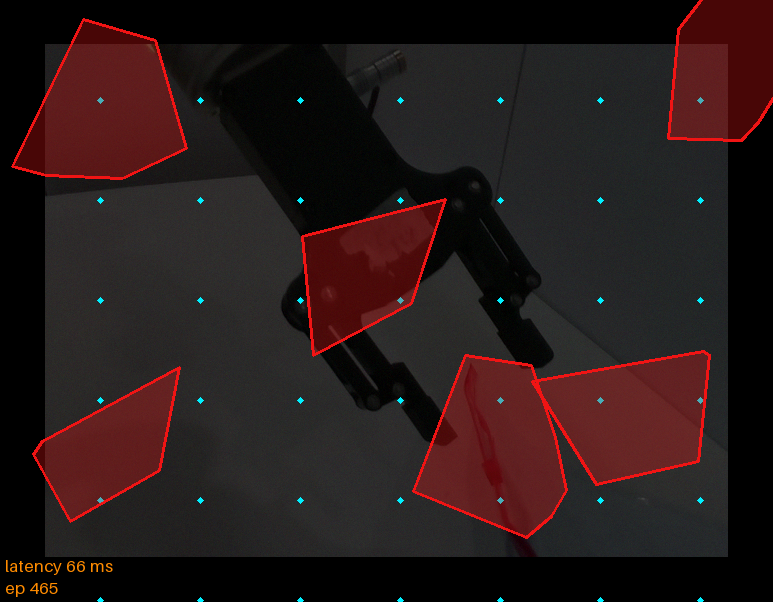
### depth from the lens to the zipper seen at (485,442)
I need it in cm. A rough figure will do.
45 centimeters

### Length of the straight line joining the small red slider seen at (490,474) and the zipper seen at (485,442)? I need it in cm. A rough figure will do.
3 centimeters

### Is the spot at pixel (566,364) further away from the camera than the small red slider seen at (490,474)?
yes

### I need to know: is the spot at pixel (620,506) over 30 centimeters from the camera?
yes

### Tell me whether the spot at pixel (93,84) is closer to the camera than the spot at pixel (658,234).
no

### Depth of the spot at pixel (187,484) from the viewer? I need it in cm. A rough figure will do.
39 centimeters

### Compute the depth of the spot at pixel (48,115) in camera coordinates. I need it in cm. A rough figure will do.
74 centimeters

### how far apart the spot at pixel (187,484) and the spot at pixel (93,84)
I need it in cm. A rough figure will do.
55 centimeters

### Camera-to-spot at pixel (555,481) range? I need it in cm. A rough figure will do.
42 centimeters

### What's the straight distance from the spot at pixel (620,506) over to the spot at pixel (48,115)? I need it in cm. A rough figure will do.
71 centimeters

